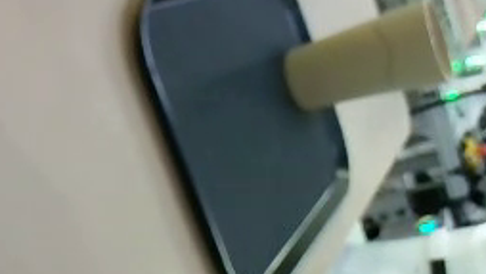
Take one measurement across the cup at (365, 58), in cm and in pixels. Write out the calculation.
Actual size ≈ 7.0 cm
Edges: (358, 26), (373, 95)
Apparent size = √((373 - 358)² + (95 - 26)²) = 71 px
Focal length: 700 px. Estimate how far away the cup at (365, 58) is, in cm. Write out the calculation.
Distance from the camera = focal length · actual size / apparent size = 700 · 7.0 / 71 = 69.0 cm
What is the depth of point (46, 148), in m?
0.387
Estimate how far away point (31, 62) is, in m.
0.389
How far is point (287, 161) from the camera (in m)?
0.666
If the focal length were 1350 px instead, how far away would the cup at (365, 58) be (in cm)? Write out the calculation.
Distance from the camera = focal length · actual size / apparent size = 1350 · 7.0 / 71 = 133.1 cm
